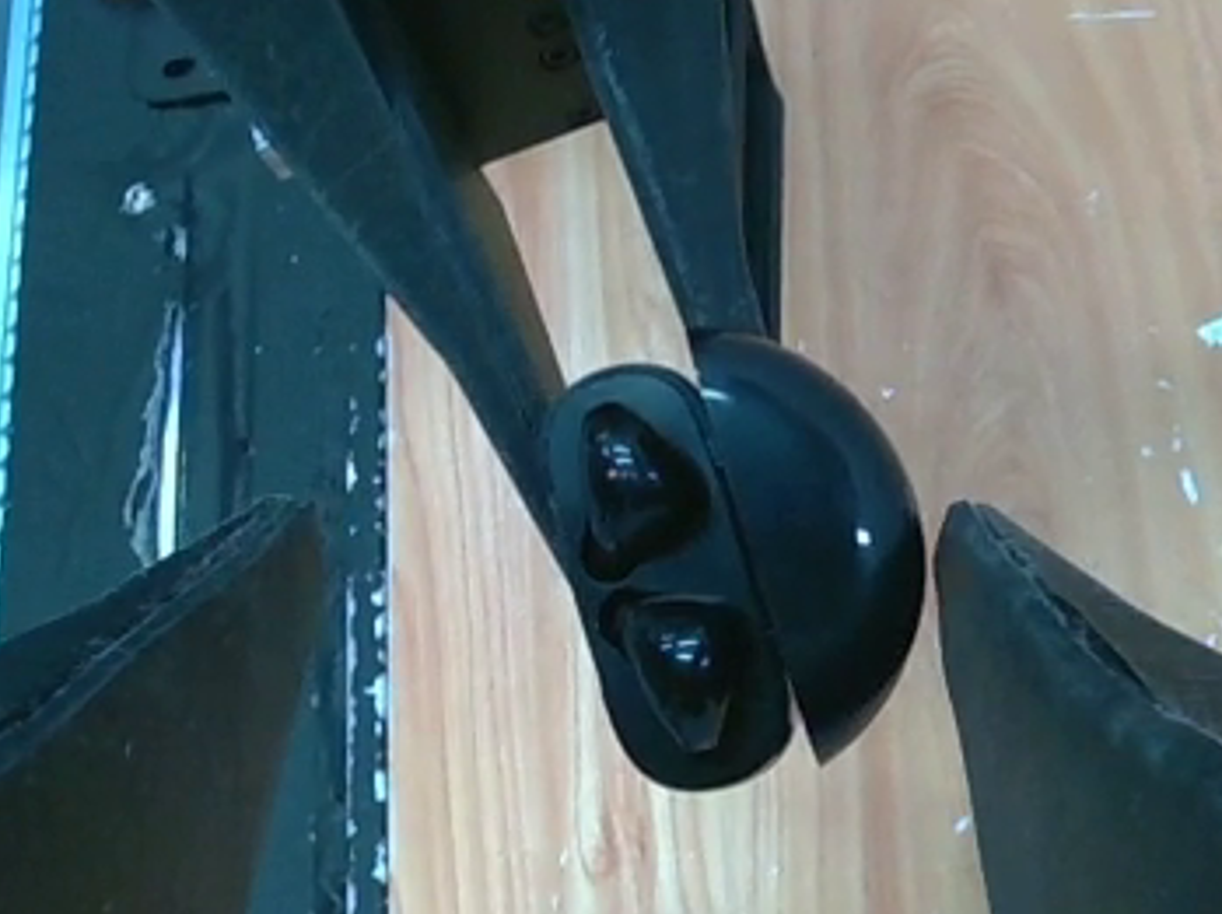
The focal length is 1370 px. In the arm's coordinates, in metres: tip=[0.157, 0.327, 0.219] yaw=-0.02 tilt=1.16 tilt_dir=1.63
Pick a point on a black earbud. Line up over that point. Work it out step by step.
Black earbud: pixel (737, 516)
Spot straight below the gripper: (624, 537)
Gap right in the image ≈ 0.014 m
Gap up in the image ≈ 0.000 m
Image right, in the arm's axes = (cos(yaw), sin(yaw)) = (cos(-0.02), sin(-0.02)) = (1.000, -0.020)
Image up, in the arm's axes = (-sin(yaw), cos(yaw)) = (0.020, 1.000)
Move = gap right * image right + gap up * image up = 0.014 * (1.000, -0.020) + 0.000 * (0.020, 1.000) = (0.014, 0.000) m
Goal = tip + move = (0.157, 0.327) + (0.014, 0.000) = (0.171, 0.327) m
Distance to move = sqrt(0.014^2 + 0.000^2) = 0.014 m
Lined up already (within 0.02 m)? 0.014 < 0.02, so yes
